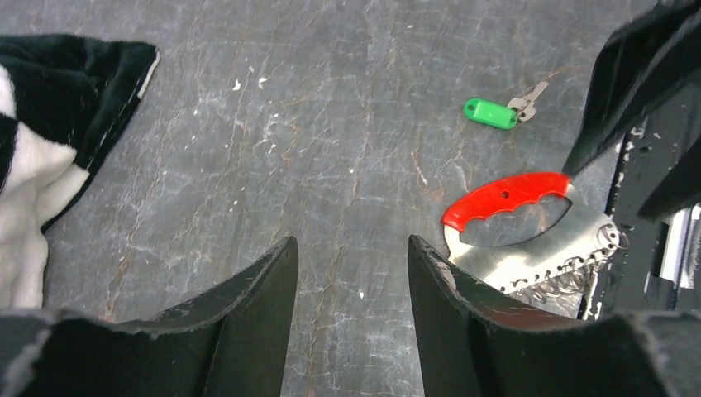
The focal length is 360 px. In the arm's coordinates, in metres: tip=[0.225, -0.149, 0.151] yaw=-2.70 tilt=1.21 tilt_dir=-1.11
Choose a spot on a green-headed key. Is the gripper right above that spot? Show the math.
Green-headed key: pixel (485, 112)
Where the gripper would land: (362, 281)
Offset right in the picture: about 0.114 m
Offset up in the picture: about 0.147 m
Picture right, in the arm's axes = (cos(yaw), sin(yaw)) = (cos(-2.70), sin(-2.70)) = (-0.904, -0.427)
Picture up, in the arm's axes = (-sin(yaw), cos(yaw)) = (0.427, -0.904)
Move = offset right * picture right + offset up * picture up = 0.114 * (-0.904, -0.427) + 0.147 * (0.427, -0.904) = (-0.040, -0.182) m
Target = tip + move = (0.225, -0.149) + (-0.040, -0.182) = (0.185, -0.331) m
Length of the move = sqrt((-0.040)^2 + (-0.182)^2) = 0.186 m
Lined up (within 0.02 m)? 0.186 >= 0.02, so no
